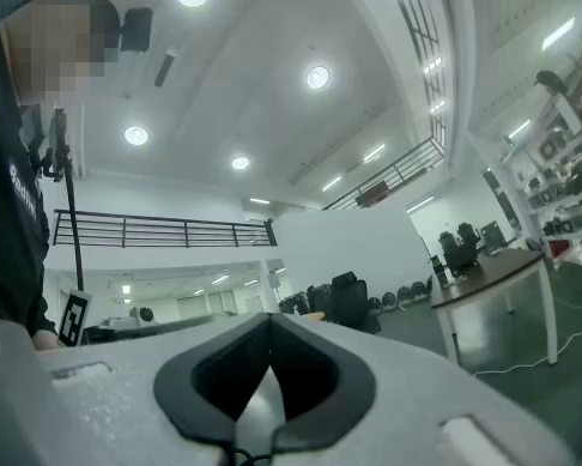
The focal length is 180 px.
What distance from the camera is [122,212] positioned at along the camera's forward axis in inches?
133.48

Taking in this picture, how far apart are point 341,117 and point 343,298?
4.958 metres

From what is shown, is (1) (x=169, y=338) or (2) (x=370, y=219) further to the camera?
(2) (x=370, y=219)

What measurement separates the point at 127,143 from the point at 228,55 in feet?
10.572

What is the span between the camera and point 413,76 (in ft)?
10.537

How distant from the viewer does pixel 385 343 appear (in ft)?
0.247

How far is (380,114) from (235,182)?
5354 millimetres

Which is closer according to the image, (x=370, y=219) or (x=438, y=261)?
(x=438, y=261)

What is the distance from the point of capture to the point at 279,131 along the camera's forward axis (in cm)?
459.6

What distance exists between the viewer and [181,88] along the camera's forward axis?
2.710m

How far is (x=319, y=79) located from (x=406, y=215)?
148.34 inches

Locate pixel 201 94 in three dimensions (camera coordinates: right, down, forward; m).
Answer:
(-1.899, -3.041, 3.011)

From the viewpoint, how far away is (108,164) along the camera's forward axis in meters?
3.319

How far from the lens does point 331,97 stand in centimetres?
404.9

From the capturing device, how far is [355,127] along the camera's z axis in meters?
5.198

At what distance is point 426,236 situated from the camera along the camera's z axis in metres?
5.229

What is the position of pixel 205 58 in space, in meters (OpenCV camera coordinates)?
(-1.600, -3.424, 2.378)

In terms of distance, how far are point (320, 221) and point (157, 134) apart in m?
5.022

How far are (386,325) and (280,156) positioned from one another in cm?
526.8

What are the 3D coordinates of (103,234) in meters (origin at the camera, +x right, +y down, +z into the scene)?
(-4.240, 0.103, 2.882)

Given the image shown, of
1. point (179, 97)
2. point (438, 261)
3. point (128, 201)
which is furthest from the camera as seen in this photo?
point (128, 201)

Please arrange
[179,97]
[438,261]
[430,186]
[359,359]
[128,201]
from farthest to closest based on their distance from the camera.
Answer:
[430,186], [128,201], [179,97], [438,261], [359,359]
